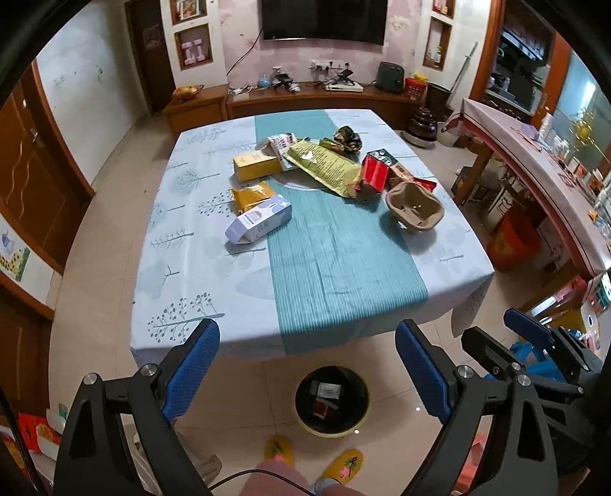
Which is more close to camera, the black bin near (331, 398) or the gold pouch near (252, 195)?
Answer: The gold pouch sits closer.
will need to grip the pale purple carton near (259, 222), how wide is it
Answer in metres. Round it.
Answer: Somewhere near 0.05 m.
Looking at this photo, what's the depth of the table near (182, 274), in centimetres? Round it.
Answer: Looks like 34 cm.
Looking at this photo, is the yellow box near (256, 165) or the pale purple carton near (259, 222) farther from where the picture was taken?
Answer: It would be the yellow box.
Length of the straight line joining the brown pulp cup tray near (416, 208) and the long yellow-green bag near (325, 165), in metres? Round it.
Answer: roughly 0.20 m
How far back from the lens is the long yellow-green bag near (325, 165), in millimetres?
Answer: It's about 438 mm away.
